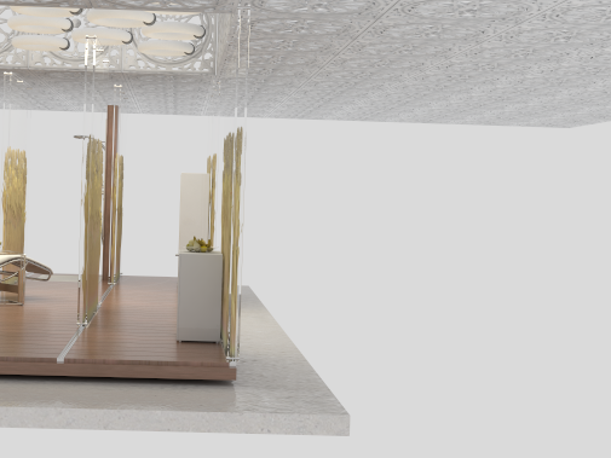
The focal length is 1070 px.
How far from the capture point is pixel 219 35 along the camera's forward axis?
13.3m

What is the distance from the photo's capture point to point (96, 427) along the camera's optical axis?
6.74 m

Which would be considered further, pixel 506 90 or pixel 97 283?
pixel 506 90

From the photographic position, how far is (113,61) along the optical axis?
13897 millimetres

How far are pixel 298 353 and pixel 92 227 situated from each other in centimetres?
218

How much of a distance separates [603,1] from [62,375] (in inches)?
195

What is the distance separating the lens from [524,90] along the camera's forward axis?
49.3 ft

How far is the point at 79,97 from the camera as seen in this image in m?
17.7

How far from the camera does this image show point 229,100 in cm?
867

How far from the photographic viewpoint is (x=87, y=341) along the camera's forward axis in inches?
337

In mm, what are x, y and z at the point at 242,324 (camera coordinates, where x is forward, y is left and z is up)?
(11537, 680, -1026)

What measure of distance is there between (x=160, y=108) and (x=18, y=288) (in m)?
8.85

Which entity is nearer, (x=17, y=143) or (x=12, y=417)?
(x=12, y=417)

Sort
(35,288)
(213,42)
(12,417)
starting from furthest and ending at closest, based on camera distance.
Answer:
(213,42), (35,288), (12,417)

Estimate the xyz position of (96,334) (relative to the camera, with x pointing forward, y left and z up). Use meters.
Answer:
(9.03, 1.78, -0.90)

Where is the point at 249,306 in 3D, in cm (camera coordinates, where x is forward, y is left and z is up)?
(1347, 70, -97)

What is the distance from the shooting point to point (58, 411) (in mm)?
6708

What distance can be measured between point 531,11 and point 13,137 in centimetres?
668

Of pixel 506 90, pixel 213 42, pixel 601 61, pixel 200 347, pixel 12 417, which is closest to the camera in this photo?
pixel 12 417

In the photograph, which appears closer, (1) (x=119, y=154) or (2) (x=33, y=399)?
(2) (x=33, y=399)

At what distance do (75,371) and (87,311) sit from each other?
6.10 feet

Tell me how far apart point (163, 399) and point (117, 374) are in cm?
65

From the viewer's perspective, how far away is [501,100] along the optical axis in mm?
16763
